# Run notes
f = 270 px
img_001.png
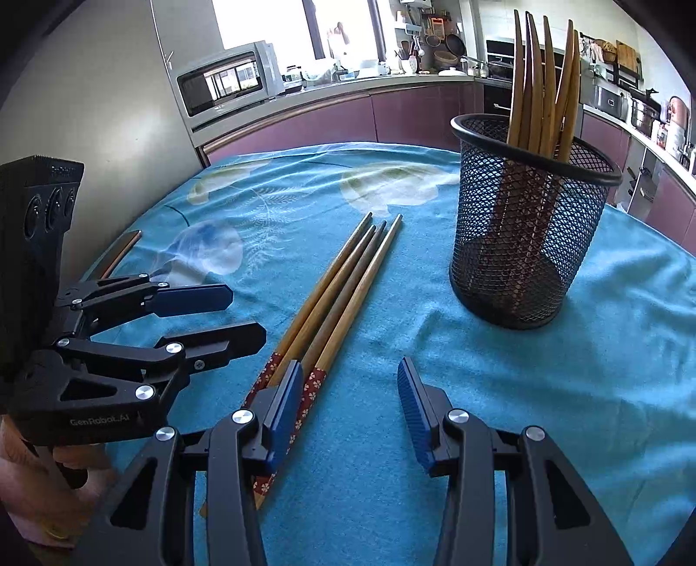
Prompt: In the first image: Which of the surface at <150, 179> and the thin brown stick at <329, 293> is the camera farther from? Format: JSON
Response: {"answer": "surface at <150, 179>"}

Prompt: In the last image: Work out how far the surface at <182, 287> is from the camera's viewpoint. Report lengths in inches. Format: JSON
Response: {"answer_in": 5.7}

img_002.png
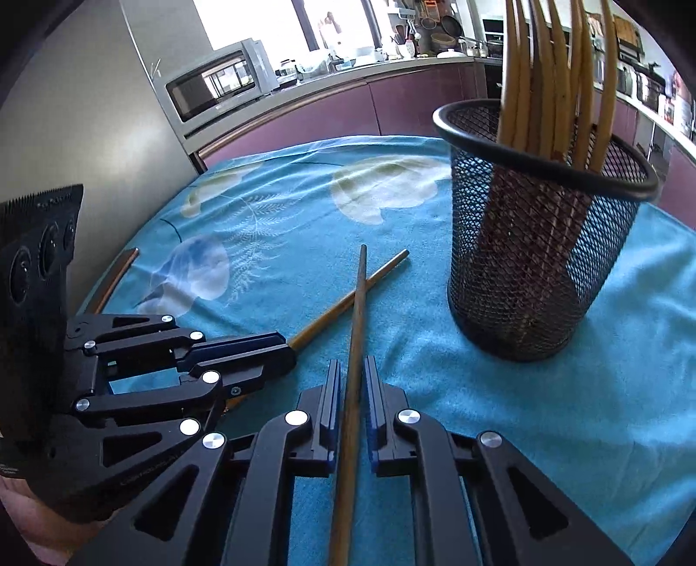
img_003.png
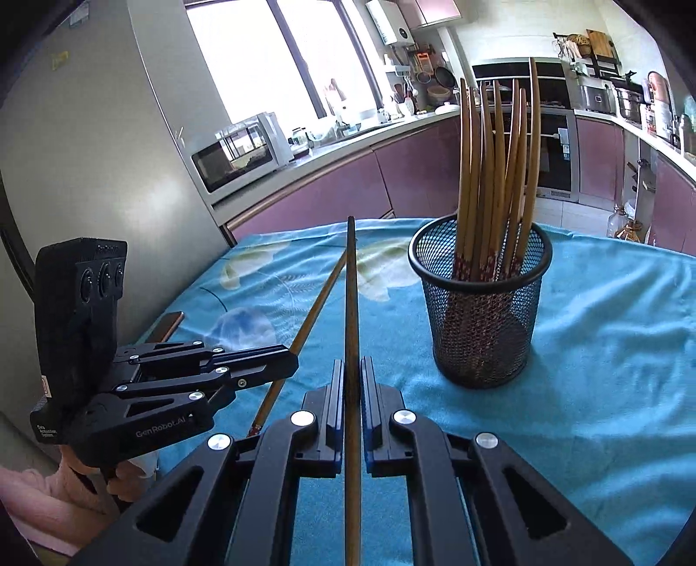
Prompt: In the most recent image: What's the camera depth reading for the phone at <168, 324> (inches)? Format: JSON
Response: {"answer_in": 16.0}

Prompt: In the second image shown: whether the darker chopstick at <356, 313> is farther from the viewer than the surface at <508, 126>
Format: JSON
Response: {"answer": true}

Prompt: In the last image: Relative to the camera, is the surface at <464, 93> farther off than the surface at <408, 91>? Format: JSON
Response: {"answer": false}

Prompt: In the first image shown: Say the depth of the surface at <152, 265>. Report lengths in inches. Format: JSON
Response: {"answer_in": 9.6}

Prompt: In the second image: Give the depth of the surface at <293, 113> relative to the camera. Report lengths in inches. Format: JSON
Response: {"answer_in": 26.3}

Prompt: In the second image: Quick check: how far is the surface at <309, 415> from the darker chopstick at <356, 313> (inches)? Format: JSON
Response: {"answer_in": 2.9}

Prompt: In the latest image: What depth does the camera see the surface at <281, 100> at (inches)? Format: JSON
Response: {"answer_in": 51.2}

